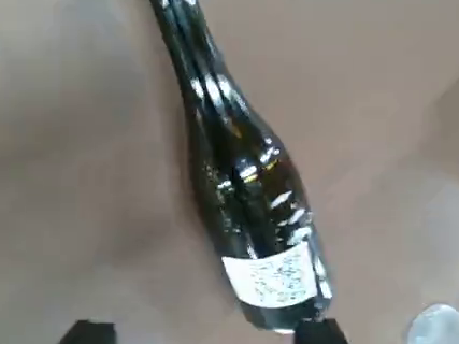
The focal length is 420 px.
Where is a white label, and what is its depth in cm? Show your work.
Pixel: (278, 280)
Opposite edges: (232, 286), (313, 270)
Span in the image = sqrt((313 - 232)^2 + (286 - 270)^2) = 83 px
Physical span ≈ 6.5 cm
Distance = focal length * physical span / span in the image = 420 * 6.5 / 83 = 32.9 cm
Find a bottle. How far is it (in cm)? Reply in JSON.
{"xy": [249, 198], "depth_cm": 29.1}
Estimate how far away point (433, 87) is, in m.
0.441
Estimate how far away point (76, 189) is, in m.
0.305
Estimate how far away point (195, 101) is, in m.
0.277
